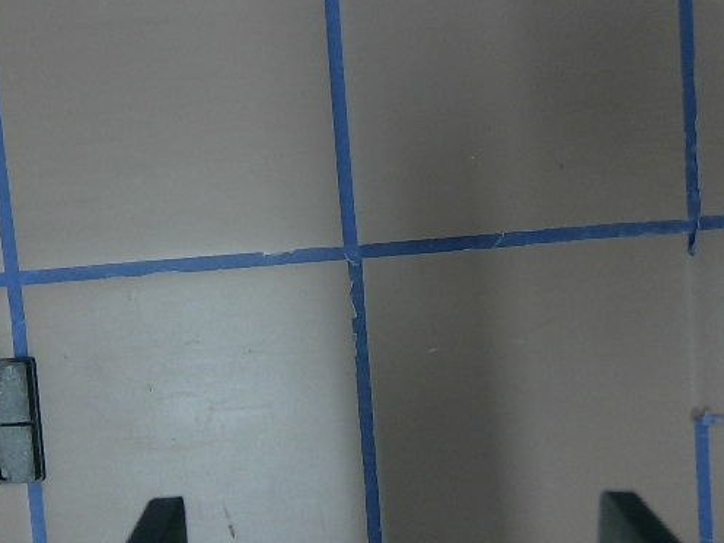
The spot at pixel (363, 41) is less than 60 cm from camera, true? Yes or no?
Yes.
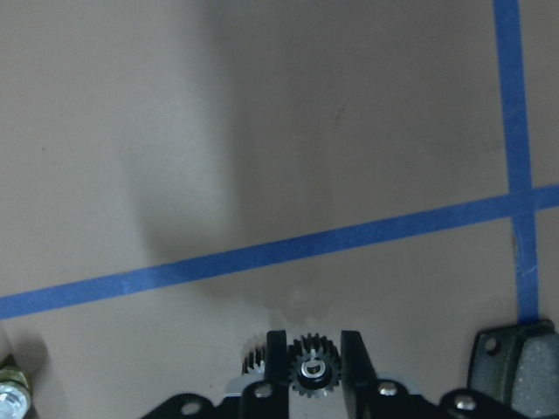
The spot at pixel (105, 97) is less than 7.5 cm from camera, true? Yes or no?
No.
